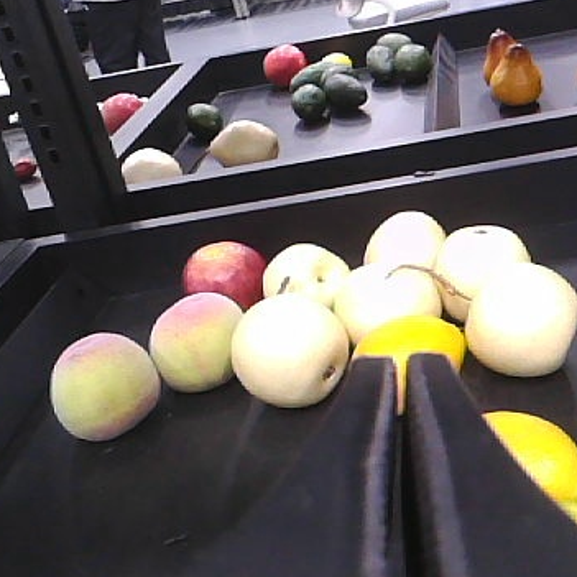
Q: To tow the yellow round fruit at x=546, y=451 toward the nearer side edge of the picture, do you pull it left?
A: no
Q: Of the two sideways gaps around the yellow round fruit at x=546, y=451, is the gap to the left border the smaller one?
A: no
